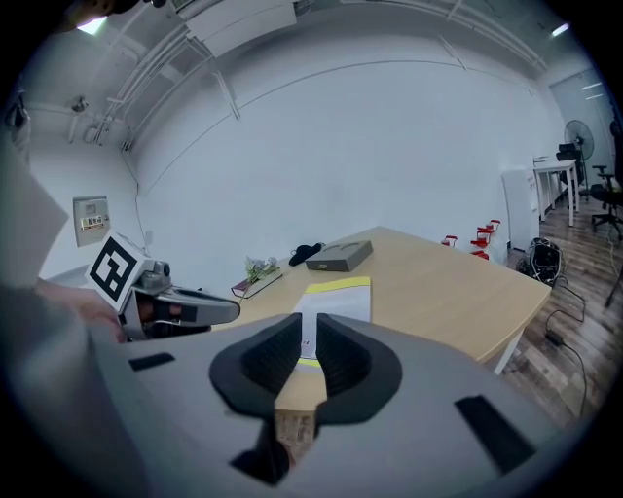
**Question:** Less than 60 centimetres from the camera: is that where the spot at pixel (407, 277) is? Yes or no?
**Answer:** Yes.

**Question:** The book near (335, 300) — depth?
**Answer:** 33.2 centimetres.

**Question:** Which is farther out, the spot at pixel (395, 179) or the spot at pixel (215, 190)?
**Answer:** The spot at pixel (215, 190).

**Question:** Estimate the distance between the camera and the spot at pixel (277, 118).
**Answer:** 94.8 centimetres.

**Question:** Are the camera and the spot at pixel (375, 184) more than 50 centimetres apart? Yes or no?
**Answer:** Yes.

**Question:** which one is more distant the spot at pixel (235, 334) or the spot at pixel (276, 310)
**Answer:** The spot at pixel (276, 310).

